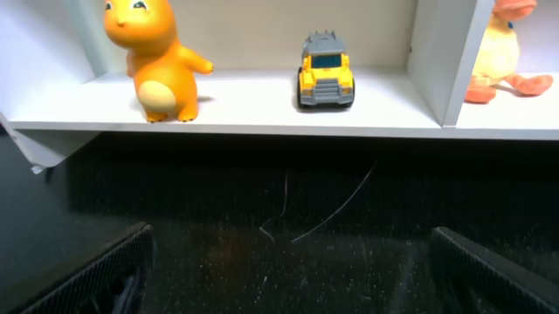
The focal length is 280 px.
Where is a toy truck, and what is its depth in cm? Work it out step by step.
Pixel: (325, 70)
Edges: (299, 69), (349, 68)
Size in pixels = √((349 − 299)² + (69 − 68)²) = 50 px
Physical size ≈ 5.5 cm
Distance = focal length × physical size ÷ size in pixels = 280 × 5.5 ÷ 50 = 30.8 cm
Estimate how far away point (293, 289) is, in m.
0.246
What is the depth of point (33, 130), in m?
0.409
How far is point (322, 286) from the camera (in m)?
0.246
